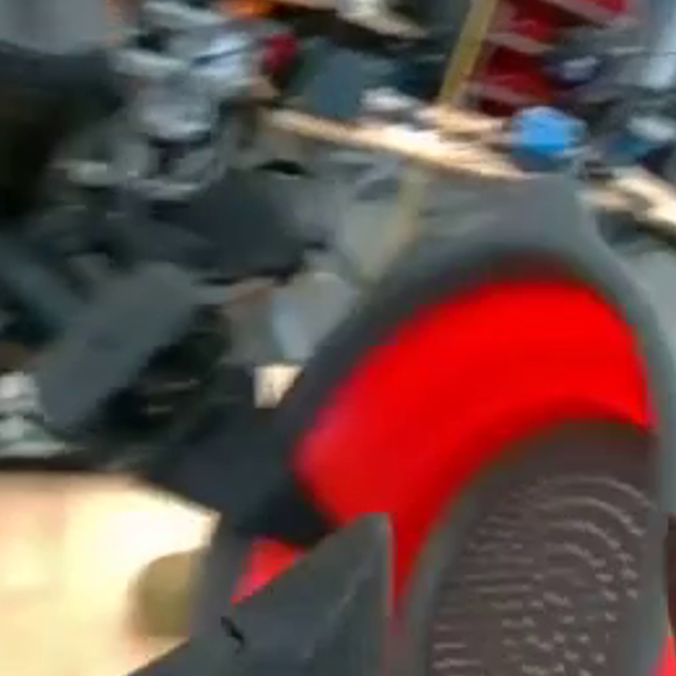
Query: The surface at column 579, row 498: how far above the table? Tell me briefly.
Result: It's 13.9 inches up.
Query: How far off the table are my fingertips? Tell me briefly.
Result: The drop is 16.4 inches.
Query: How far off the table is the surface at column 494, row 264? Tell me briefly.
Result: It's 15.5 inches up.
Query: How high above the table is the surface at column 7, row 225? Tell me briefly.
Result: Its height is 13.2 inches.
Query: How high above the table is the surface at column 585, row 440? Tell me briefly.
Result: It's 14.3 inches up.
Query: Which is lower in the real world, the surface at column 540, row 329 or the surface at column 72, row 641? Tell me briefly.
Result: It's the surface at column 72, row 641.
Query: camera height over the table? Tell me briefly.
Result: It's 18.9 inches up.
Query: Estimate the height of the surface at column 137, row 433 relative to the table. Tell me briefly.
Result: It's 12.1 inches up.
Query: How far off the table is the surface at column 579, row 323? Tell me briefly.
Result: It's 15.5 inches up.
